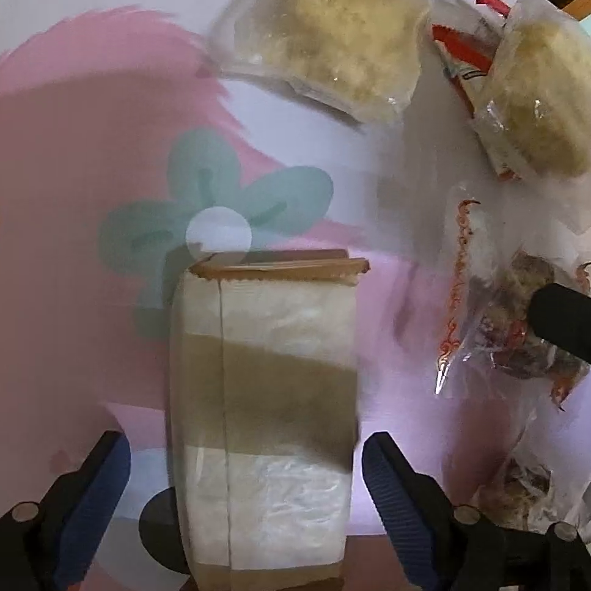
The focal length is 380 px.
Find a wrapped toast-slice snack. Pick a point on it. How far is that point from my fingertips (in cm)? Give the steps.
Where the fingertips would meet: at (241, 438), depth ≈ 13.1 cm
Wrapped toast-slice snack: at (263, 415), depth ≈ 10.6 cm
Ahead = object depth - fingertip depth = 10.6 - 13.1 = -2.5 cm
Right of the fingertips ≈ 0.6 cm
Down from the fingertips ≈ -1.3 cm
Straight-line distance = sqrt(ahead^2 + right^2 + down^2) = sqrt((-2.5)^2 + 0.6^2 + (-1.3)^2) = 2.9 cm
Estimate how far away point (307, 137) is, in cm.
11.2
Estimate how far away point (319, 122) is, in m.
0.11
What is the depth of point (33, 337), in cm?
10.9
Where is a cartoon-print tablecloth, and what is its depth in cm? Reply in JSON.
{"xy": [30, 293], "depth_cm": 10.8}
